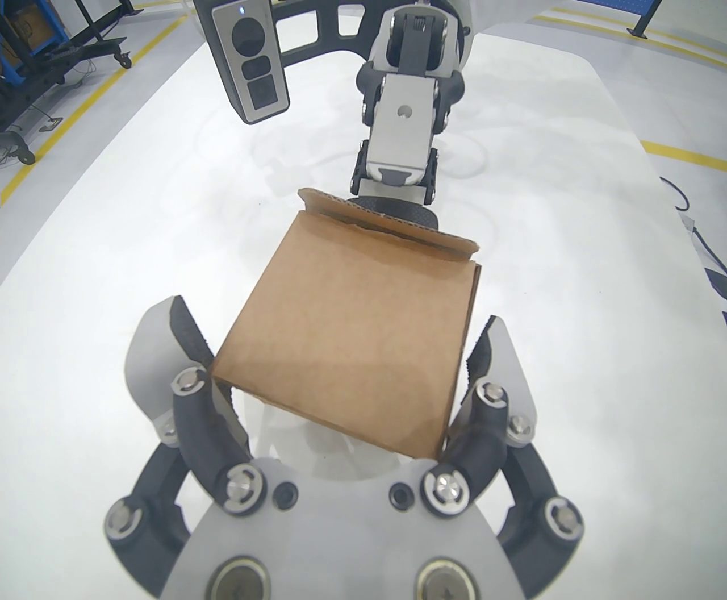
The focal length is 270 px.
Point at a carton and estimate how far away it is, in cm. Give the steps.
Position in the image: (364, 295)
Endpoints: (254, 288), (461, 356)
Size in pixels = sqrt((461 - 254)^2 + (356 - 288)^2) = 218 px
Real size ≈ 8.2 cm
Distance = focal length * real size / size in pixels = 270 * 8.2 / 218 = 10.2 cm
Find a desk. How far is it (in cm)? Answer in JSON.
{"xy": [567, 283], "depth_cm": 20.4}
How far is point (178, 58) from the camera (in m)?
1.68
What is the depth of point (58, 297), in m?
0.19
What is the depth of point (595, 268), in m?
0.21
